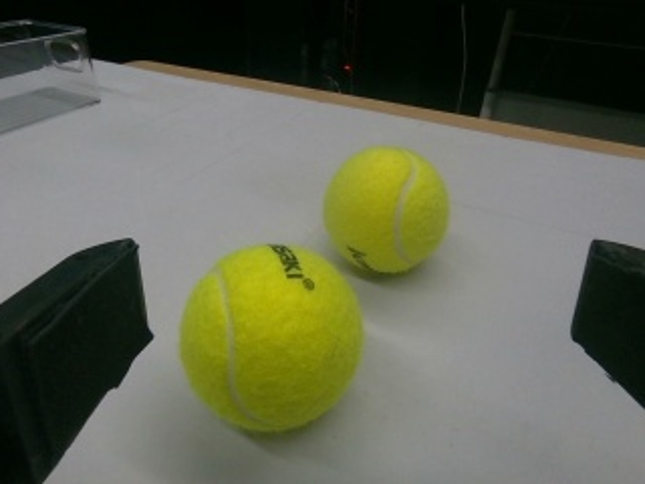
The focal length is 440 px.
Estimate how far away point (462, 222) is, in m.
0.29
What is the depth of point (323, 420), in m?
0.17
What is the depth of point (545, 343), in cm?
20.4
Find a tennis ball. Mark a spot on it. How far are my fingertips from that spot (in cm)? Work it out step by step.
Where the fingertips would meet: pixel (356, 267), depth ≈ 11.2 cm
Tennis ball: pixel (271, 323), depth ≈ 13.3 cm
Forward = object depth − fingertip depth = 13.3 − 11.2 = 2.1 cm
Right of the fingertips ≈ -2.4 cm
Down from the fingertips ≈ 1.8 cm
Distance = √(forward² + right² + down²) = √(2.1² + (-2.4)² + 1.8²) = 3.7 cm
